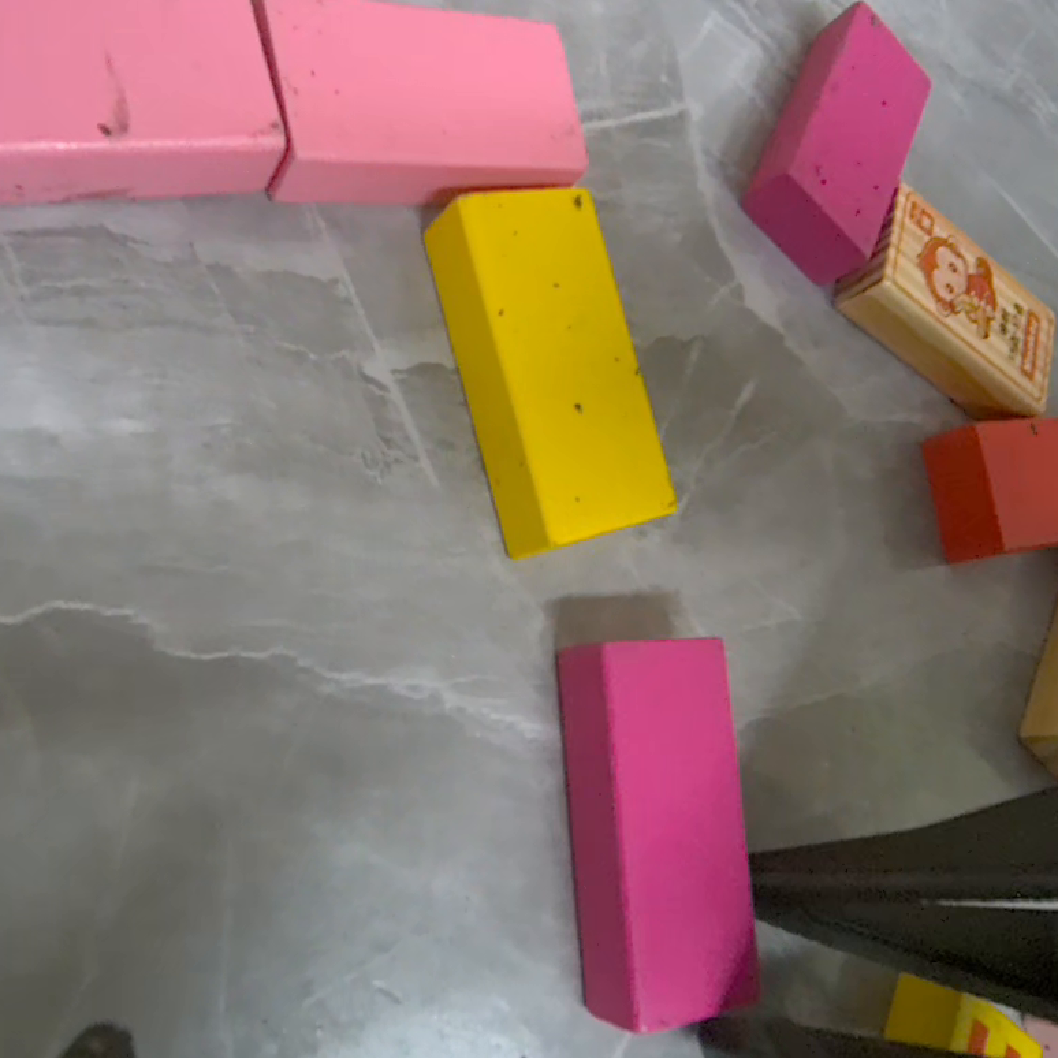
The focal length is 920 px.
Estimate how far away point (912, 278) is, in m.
0.21
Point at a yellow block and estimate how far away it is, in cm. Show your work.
Location: (573, 457)
Edges: (501, 193), (594, 535)
Apparent size = sqrt((594 - 501)^2 + (535 - 193)^2) = 354 px
True size: about 6.0 cm
Depth = focal length * true size / apparent size = 920 * 6.0 / 354 = 15.6 cm
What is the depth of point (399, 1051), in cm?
14.6
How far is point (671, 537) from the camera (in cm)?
18.8
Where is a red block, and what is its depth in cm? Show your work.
Location: (1029, 480)
Edges: (1021, 420), (1040, 549)
Apparent size = sqrt((1040 - 1021)^2 + (549 - 420)^2) = 130 px
True size: about 3.0 cm
Depth = focal length * true size / apparent size = 920 * 3.0 / 130 = 21.2 cm
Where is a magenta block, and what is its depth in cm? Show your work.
Location: (647, 696)
Edges: (571, 842), (744, 827)
Apparent size = sqrt((744 - 571)^2 + (842 - 827)^2) = 174 px
True size: about 3.1 cm
Depth = focal length * true size / apparent size = 920 * 3.1 / 174 = 16.4 cm
